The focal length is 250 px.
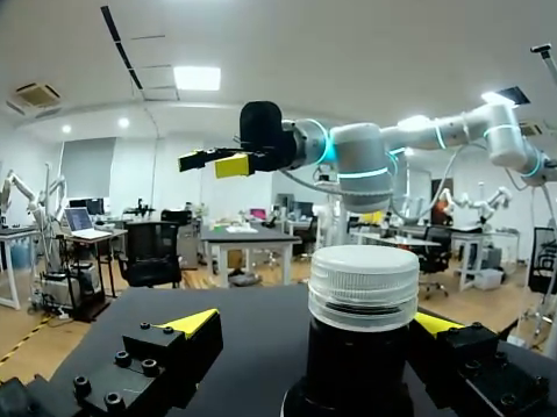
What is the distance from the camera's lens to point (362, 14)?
4.070 ft

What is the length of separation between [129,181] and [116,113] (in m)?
1.15

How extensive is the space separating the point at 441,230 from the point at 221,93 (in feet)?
10.72

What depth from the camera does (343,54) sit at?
175.7cm

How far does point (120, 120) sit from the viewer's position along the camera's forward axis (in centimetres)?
266.9

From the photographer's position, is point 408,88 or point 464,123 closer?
point 464,123

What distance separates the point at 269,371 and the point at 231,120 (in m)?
3.18

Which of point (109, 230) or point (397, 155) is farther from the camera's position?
point (109, 230)

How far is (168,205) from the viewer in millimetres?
3434

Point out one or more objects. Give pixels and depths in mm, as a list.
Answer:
- bottle [350,397]: 69 mm

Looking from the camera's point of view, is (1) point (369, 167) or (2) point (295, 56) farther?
(2) point (295, 56)

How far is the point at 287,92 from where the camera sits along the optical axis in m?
2.51

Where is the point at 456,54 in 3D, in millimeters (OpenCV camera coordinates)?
(1441, -1356, 1365)

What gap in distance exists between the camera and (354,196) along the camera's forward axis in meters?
0.42

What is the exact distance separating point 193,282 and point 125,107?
2.26 m

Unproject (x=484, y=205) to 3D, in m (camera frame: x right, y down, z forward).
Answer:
(3.139, -0.098, 2.823)

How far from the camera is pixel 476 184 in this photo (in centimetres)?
395.5

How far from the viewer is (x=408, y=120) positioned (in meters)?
2.86
